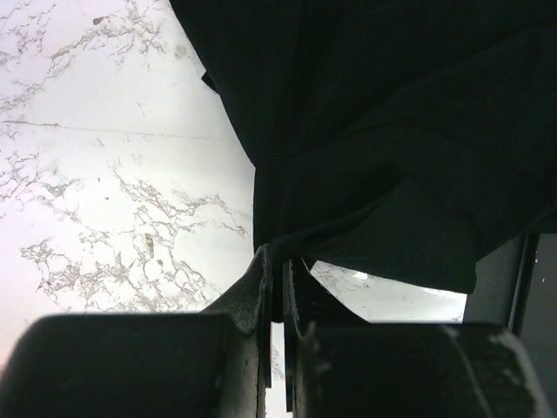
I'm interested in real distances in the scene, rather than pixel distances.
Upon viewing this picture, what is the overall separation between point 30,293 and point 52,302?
35 millimetres

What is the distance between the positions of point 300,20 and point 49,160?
0.316 m

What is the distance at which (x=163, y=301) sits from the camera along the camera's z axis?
13.91 inches

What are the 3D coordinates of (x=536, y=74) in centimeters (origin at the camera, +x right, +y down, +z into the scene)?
(17.9, -9.6, 23.8)

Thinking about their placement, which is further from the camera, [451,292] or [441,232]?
[451,292]

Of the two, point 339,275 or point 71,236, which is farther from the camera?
point 71,236

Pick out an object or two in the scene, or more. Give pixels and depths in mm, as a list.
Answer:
- black cloth [392, 131]: 262 mm

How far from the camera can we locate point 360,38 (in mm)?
268

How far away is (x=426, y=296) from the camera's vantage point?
0.917ft

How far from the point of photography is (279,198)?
0.292 m

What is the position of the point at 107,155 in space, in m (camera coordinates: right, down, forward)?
(-0.187, -0.059, 0.361)

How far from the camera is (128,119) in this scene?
350mm

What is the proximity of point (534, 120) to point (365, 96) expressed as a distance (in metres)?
0.122

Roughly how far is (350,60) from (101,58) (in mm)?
261

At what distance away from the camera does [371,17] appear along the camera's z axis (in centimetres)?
26.5

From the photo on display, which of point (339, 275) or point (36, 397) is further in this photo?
point (339, 275)

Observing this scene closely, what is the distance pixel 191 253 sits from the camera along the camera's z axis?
339 mm

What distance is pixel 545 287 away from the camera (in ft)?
0.829
